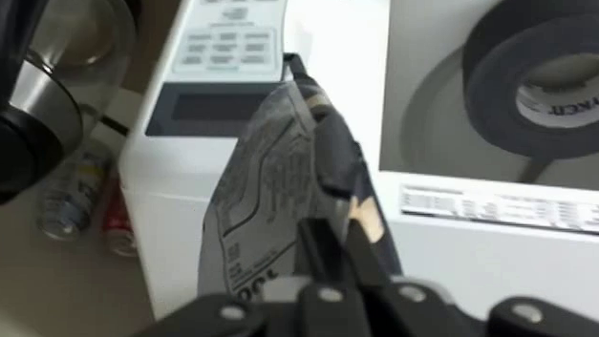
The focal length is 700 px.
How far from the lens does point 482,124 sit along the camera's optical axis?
1.994 ft

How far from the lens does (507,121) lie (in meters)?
0.604

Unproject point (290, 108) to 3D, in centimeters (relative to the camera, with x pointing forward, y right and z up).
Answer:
(19.3, -0.3, 1.6)

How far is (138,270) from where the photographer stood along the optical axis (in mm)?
766

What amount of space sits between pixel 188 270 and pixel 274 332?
1.096ft

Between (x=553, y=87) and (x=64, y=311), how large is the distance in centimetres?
52.7

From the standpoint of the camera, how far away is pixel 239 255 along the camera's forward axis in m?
0.185

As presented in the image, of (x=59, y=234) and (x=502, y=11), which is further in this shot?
(x=59, y=234)

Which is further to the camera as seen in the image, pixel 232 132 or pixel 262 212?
pixel 232 132

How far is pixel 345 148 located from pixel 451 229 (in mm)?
232

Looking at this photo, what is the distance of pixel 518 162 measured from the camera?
651mm

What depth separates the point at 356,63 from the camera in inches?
19.11

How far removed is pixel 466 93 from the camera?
58.4 cm

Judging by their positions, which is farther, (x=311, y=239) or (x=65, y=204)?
(x=65, y=204)

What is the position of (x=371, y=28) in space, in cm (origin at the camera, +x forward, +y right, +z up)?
(51.7, 4.9, 10.0)

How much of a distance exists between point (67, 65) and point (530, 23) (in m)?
0.389

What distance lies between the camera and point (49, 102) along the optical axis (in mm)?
555
